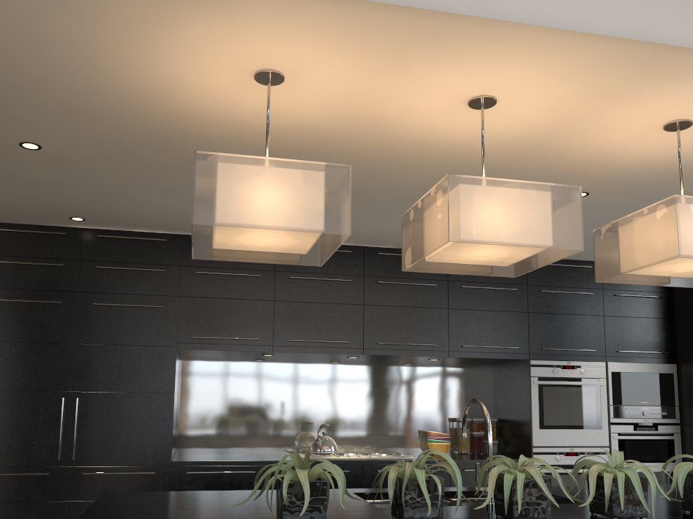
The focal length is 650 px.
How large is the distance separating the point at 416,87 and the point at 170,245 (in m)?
2.80

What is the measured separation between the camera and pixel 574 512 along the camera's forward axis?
235cm

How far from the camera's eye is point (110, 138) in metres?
3.21

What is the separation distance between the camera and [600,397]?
544 cm

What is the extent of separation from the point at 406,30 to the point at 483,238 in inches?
30.4

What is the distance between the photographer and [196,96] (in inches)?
110

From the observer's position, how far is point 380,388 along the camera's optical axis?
573 cm

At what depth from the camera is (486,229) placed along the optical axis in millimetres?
2385

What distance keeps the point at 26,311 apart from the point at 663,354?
5.20m

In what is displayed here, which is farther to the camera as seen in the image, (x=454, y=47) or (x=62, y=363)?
(x=62, y=363)

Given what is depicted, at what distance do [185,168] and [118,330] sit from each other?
1674mm

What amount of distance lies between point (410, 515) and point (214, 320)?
306 centimetres

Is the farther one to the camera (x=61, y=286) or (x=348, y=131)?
(x=61, y=286)

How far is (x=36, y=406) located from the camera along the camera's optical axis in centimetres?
444

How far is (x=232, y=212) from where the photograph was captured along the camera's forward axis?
7.17 feet

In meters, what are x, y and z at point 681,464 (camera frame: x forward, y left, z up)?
(2.40, -1.27, -0.77)

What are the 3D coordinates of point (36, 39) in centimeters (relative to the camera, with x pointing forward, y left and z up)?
(237, 111, 78)

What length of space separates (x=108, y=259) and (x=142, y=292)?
0.34 meters

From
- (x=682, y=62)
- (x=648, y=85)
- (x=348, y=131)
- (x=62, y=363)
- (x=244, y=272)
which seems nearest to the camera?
(x=682, y=62)

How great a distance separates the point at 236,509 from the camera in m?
2.29

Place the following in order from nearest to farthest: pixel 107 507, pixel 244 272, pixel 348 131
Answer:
pixel 107 507
pixel 348 131
pixel 244 272

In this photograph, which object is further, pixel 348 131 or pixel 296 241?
pixel 348 131

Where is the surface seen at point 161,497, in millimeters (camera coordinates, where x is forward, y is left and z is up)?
(2569, 761, -977)
